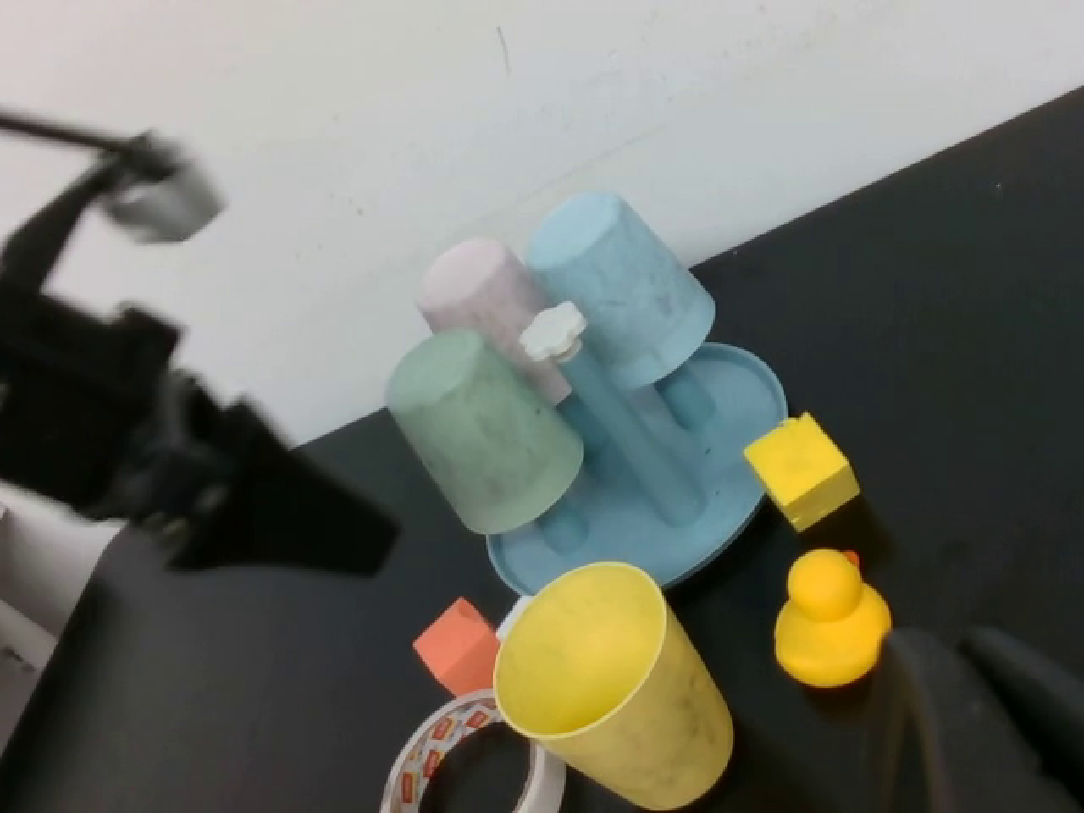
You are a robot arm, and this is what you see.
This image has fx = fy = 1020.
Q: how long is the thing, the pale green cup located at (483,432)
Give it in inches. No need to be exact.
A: It's about 3in long.
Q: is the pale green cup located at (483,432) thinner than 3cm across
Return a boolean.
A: false
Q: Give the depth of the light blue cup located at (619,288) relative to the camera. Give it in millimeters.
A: Close to 425mm.
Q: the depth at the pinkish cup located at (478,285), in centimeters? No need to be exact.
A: The camera is 43cm from the pinkish cup located at (478,285).
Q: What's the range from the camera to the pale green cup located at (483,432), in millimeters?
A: It's roughly 399mm from the lens.
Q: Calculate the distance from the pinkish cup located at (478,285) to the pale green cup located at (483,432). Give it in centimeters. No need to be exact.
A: About 7cm apart.
